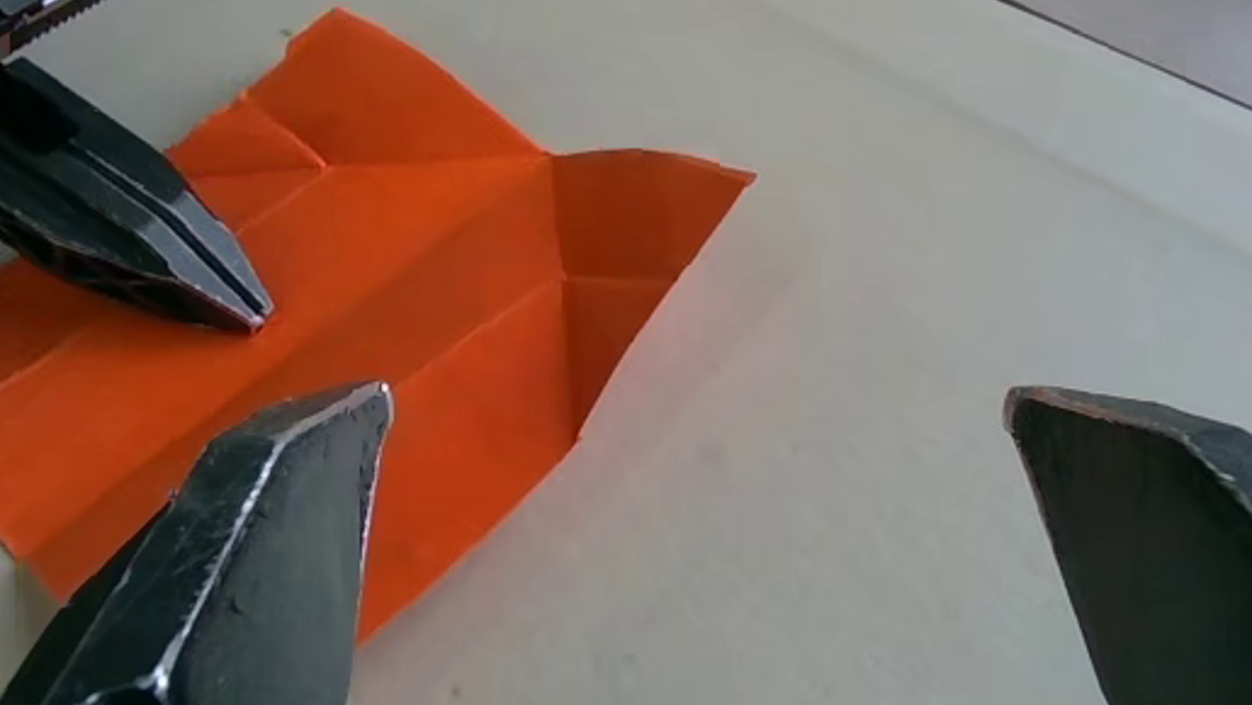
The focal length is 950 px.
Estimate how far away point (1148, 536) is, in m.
0.080
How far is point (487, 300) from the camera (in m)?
0.209
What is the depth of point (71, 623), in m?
0.061
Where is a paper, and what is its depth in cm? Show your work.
Pixel: (460, 266)
Opposite edges: (16, 553), (598, 151)
Size in the image = √((598 − 16)² + (553 − 151)²) = 707 px
Physical size ≈ 14.5 cm
Depth = focal length × physical size / size in the image = 950 × 14.5 / 707 = 19.5 cm
